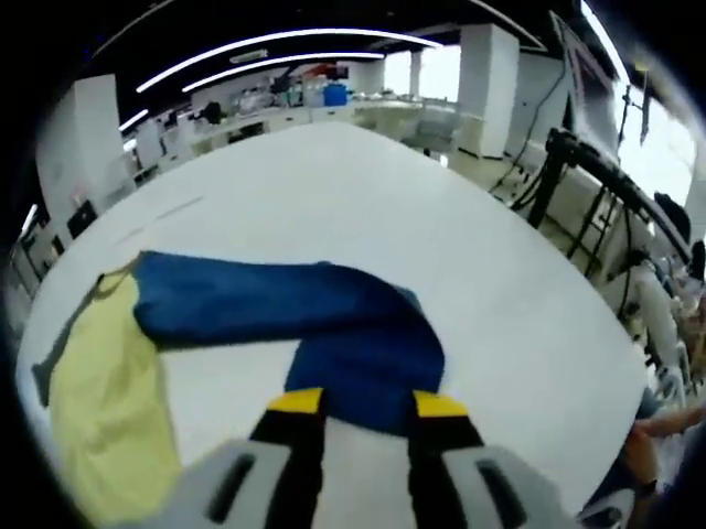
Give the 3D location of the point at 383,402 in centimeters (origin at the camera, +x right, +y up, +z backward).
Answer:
(1.1, -6.2, -11.2)

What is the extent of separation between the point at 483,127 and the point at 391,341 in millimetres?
4243

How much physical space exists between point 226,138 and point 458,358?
515.1 cm

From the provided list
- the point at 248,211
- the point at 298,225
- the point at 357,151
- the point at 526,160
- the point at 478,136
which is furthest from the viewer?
the point at 478,136

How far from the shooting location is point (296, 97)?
4.00 m

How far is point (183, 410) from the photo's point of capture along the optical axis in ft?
0.35

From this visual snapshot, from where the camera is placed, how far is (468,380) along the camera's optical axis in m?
0.13

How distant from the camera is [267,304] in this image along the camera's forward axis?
15.8cm

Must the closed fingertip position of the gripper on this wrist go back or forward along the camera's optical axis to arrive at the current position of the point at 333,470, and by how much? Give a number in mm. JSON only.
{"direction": "back", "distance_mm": 34}

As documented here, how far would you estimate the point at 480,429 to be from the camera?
104mm

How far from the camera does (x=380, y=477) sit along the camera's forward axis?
90 millimetres

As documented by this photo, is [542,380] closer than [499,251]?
Yes

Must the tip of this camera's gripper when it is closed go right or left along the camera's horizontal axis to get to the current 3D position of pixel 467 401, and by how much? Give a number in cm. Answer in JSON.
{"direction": "right", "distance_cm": 5.1}

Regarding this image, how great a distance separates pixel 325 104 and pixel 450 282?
2656 millimetres

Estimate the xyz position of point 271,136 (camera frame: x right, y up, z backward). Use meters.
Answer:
(-0.345, 0.566, -0.699)

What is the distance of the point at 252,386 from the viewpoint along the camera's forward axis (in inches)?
4.95

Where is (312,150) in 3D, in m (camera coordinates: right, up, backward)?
(-0.119, 0.318, -0.473)

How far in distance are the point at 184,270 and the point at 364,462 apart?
23.9cm

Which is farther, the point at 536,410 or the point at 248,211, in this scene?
the point at 248,211

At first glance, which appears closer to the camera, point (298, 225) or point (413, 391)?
point (413, 391)

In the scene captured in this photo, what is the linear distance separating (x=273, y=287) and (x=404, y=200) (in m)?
0.20

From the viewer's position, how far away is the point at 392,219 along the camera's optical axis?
0.809 feet

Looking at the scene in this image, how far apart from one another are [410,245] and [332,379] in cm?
14.5

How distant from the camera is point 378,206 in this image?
0.27m

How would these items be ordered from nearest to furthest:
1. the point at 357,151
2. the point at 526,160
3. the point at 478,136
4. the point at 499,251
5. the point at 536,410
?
the point at 536,410, the point at 499,251, the point at 357,151, the point at 526,160, the point at 478,136

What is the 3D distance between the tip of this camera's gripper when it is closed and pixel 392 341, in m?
0.02

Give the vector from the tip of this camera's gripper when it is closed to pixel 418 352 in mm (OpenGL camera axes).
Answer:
(21, 16, -2)
